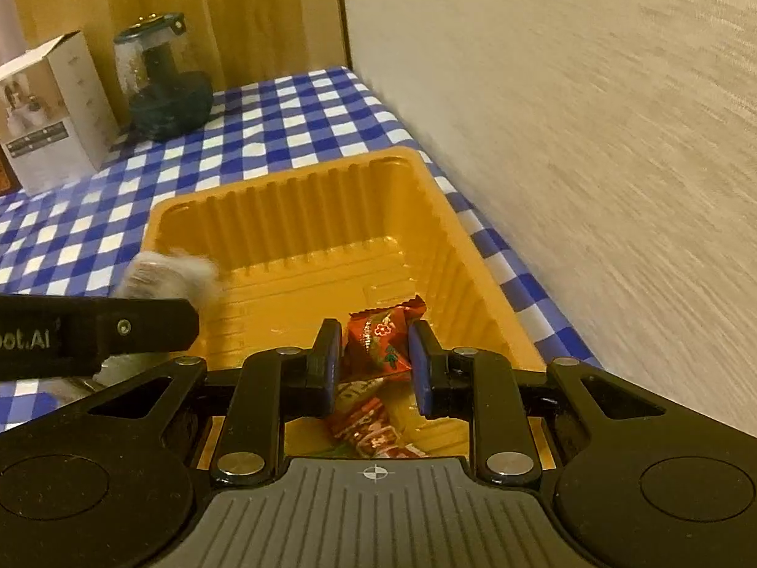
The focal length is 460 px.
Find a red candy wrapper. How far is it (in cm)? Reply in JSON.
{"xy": [377, 352], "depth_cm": 13.6}
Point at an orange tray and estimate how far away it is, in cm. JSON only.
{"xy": [339, 237], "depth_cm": 36.6}
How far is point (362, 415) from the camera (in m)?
0.234
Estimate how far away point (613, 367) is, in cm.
24.1
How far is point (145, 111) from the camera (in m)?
0.550
